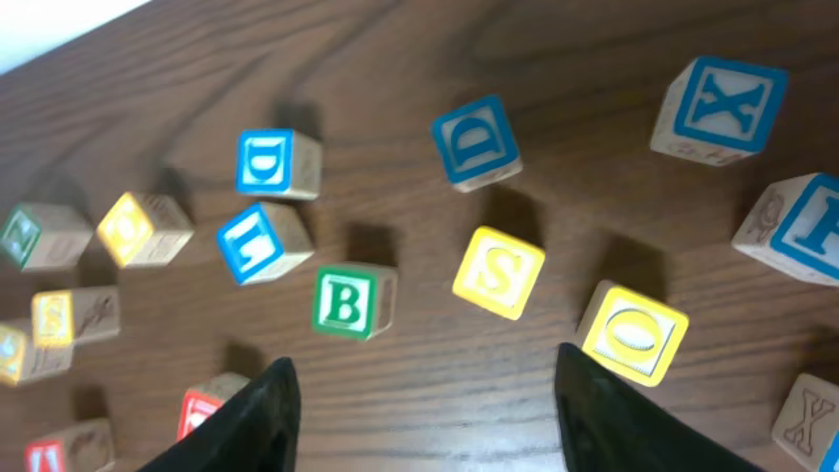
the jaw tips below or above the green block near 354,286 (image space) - Below.
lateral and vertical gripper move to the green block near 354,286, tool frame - Left: 28 millimetres; down: 30 millimetres.
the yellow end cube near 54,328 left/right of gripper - Left.
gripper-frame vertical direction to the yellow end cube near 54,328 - Down.
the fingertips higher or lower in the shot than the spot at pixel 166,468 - Higher.
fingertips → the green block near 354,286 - 101 millimetres.
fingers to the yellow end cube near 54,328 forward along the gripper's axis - 126 millimetres.
